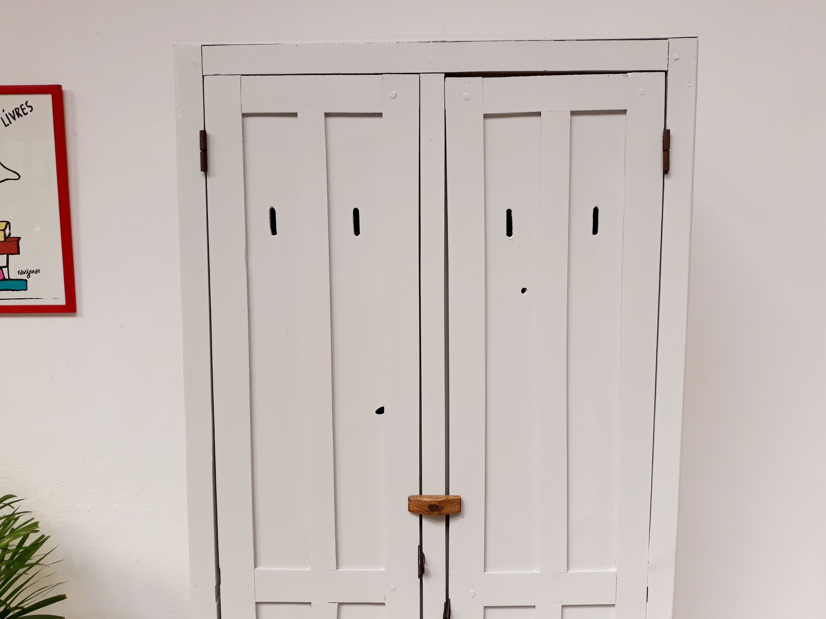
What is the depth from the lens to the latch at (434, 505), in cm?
131.2
